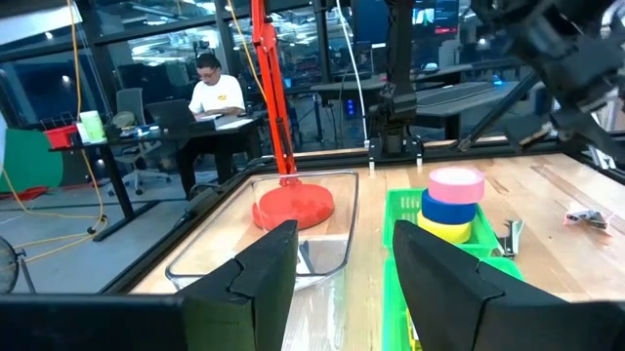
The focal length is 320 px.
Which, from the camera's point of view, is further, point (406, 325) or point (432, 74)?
point (432, 74)

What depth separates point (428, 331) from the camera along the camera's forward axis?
0.261ft

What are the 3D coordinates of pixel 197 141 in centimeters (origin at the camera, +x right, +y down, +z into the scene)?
(-97.1, -30.5, 260.2)

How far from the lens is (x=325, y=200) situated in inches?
22.18

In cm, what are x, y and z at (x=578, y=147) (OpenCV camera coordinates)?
(56.4, -6.7, 66.9)

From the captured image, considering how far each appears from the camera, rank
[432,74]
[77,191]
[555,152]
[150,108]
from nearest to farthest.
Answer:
[555,152], [432,74], [150,108], [77,191]

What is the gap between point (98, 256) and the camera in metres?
2.360

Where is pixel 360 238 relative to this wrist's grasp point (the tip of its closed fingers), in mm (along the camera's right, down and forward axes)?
(58, 70, 364)

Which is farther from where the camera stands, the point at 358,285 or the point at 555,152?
the point at 555,152

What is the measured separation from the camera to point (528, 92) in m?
0.712

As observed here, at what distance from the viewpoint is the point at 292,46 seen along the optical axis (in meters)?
3.453

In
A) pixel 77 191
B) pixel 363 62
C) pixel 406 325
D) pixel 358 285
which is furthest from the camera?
pixel 77 191

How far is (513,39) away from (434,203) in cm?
24.3

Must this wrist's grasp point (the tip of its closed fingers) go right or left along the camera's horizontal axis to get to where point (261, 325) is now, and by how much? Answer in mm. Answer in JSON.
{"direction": "left", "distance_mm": 21}

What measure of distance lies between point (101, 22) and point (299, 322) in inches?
174.20

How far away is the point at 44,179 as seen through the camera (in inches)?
127.52

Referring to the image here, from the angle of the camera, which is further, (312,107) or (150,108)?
(312,107)

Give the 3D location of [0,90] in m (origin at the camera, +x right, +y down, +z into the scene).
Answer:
(-3.675, -1.036, 3.661)

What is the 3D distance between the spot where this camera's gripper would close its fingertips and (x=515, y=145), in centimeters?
37.4

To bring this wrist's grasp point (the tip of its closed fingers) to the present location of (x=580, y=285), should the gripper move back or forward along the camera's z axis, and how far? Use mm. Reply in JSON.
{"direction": "forward", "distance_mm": 218}

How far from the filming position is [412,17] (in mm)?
634

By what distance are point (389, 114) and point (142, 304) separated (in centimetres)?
70.3

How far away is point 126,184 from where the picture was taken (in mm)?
3709

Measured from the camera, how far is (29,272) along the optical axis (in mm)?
2278

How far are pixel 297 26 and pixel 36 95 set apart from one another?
3170 millimetres

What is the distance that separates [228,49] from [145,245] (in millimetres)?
2185

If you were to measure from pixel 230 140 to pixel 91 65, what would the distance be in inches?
94.81
